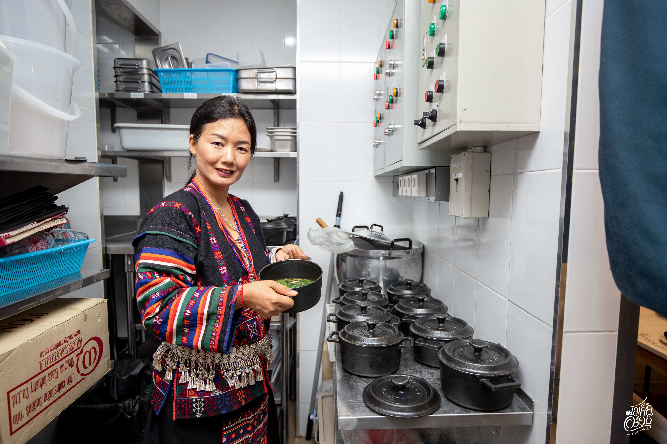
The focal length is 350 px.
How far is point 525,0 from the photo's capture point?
83 cm

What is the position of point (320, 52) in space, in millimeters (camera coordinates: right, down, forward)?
(-77, -1032, 2127)

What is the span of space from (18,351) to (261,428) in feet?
2.40

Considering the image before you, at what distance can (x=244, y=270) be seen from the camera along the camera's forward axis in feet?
3.59

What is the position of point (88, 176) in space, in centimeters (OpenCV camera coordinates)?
(-89, -17, 127)

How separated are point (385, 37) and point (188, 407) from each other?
175 centimetres

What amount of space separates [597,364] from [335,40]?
2.03 m

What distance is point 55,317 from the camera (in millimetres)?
1137

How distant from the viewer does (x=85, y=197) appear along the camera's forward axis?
1.97m

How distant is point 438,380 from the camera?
1023mm

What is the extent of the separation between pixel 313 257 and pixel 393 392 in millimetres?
1350

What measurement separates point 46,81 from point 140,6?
1775mm

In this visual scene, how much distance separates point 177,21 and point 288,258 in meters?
2.33

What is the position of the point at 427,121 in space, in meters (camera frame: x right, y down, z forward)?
(0.29, -0.31, 1.07)

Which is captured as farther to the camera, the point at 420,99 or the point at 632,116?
the point at 420,99

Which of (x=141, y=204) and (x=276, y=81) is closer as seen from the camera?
(x=276, y=81)

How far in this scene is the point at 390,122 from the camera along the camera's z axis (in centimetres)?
155

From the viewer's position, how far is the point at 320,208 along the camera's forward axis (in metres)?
2.20

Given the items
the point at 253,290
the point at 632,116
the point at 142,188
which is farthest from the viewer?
the point at 142,188

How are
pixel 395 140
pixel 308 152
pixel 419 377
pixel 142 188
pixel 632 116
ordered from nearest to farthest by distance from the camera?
pixel 632 116 < pixel 419 377 < pixel 395 140 < pixel 308 152 < pixel 142 188

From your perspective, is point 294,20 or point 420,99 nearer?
point 420,99

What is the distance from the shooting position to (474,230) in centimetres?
123

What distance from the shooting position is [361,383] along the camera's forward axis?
1.01 m
